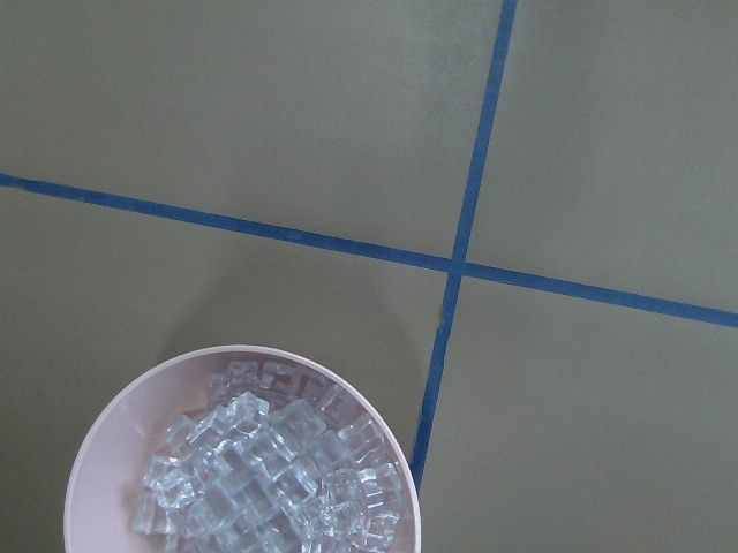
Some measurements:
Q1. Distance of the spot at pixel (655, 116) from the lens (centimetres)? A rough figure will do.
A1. Roughly 38 cm from the viewpoint.

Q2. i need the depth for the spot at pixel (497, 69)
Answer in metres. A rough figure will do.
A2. 0.39 m, roughly.

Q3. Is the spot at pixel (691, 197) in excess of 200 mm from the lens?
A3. Yes.

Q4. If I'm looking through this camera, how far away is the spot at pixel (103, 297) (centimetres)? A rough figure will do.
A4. Roughly 41 cm.

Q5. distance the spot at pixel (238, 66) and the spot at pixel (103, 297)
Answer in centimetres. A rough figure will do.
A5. 20 cm or so.

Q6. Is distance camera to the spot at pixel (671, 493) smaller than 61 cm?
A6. Yes.

